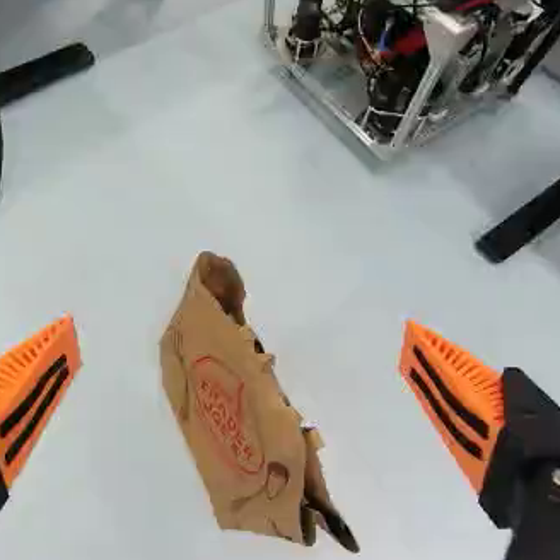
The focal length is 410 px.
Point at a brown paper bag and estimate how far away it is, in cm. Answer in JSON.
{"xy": [255, 455], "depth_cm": 56.9}
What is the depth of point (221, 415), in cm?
63.1
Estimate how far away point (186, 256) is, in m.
0.915
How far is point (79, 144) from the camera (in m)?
1.053
